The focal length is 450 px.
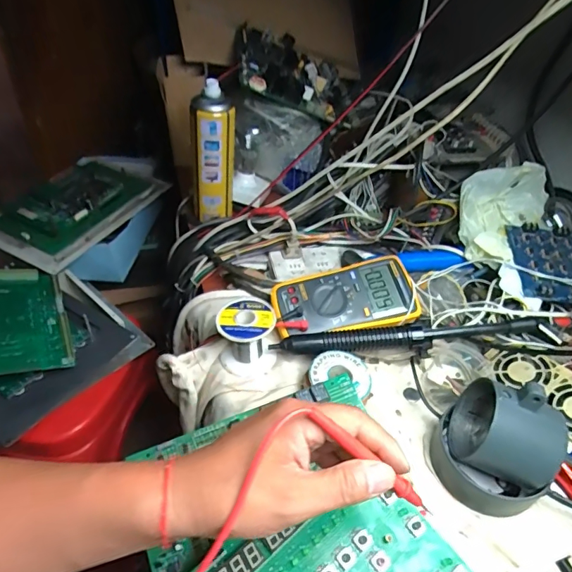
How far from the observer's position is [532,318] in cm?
52.6

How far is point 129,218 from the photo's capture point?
0.846 m

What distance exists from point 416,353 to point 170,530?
1.171ft

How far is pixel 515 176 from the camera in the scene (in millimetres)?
665

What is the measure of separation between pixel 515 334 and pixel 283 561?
356 millimetres

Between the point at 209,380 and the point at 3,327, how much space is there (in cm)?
33.3

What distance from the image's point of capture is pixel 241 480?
0.252 meters

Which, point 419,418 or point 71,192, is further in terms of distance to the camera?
point 71,192

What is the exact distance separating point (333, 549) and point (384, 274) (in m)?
0.329

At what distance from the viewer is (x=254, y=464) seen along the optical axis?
25.3 cm

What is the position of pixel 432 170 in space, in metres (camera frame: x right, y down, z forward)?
(0.223, -0.175, 0.686)

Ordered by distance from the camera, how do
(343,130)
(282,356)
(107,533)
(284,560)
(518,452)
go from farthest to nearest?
(343,130), (282,356), (518,452), (284,560), (107,533)

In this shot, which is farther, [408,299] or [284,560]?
[408,299]

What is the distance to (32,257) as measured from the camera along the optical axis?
77.0cm

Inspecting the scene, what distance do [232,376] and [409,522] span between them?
0.241m

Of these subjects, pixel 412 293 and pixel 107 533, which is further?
pixel 412 293

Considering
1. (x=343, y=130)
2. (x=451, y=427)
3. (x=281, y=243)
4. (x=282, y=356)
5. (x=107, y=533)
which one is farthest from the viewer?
(x=343, y=130)

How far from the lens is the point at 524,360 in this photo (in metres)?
0.512

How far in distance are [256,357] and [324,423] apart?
0.267 metres

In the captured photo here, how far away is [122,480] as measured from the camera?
27.0 cm

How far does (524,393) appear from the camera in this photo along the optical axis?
397 millimetres

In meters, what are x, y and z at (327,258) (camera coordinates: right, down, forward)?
(0.062, -0.041, 0.680)

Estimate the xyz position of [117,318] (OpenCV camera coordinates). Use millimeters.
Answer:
(-279, 54, 751)
